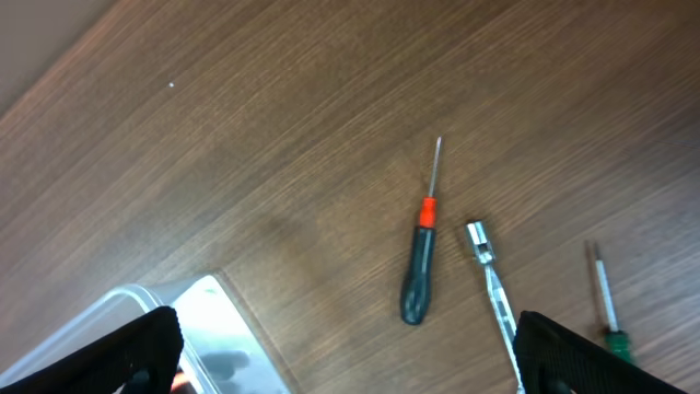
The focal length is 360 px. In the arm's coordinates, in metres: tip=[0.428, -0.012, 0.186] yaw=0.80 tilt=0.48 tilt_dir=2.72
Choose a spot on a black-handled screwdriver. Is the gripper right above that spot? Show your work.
Black-handled screwdriver: at (417, 280)
Spot straight below the gripper: (390, 242)
Offset right in the picture ~ 0.021 m
Offset up in the picture ~ -0.026 m
Picture right, in the arm's axes = (cos(yaw), sin(yaw)) = (cos(0.80), sin(0.80)) = (0.697, 0.717)
Picture up, in the arm's axes = (-sin(yaw), cos(yaw)) = (-0.717, 0.697)
Move = offset right * picture right + offset up * picture up = 0.021 * (0.697, 0.717) + (-0.026) * (-0.717, 0.697) = (0.033, -0.003) m
Goal = tip + move = (0.428, -0.012) + (0.033, -0.003) = (0.461, -0.015) m
Distance to move = sqrt(0.033**2 + (-0.003)**2) = 0.033 m
Lined up (within 0.02 m)? 0.033 >= 0.02, so no
